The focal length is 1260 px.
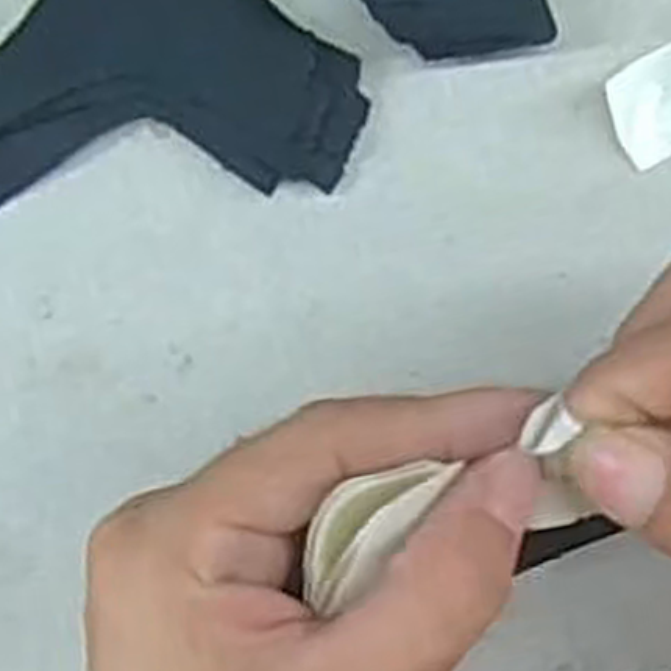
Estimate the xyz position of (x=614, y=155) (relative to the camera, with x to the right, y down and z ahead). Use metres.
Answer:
(0.077, -0.049, 0.361)

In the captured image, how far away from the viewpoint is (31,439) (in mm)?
372

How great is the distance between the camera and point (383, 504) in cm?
21.2

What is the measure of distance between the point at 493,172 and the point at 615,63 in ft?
0.14

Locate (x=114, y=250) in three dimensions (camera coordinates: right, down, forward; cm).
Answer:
(-6.5, -2.5, 37.4)

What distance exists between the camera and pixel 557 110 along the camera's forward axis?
364mm

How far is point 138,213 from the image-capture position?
1.225 feet

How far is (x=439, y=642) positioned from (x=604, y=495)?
0.127ft

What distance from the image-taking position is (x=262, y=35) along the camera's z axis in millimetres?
360

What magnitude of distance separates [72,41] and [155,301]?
7.6cm

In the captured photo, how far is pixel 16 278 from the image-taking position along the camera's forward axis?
0.38 meters

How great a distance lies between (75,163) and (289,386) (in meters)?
0.09

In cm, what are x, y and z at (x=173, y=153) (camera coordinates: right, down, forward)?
(-4.7, -5.2, 37.3)

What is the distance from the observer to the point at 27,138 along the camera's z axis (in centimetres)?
37.2

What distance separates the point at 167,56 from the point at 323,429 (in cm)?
17.7

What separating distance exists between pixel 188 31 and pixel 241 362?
0.09 metres

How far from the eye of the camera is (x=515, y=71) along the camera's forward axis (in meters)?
0.37

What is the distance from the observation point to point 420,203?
0.37 metres
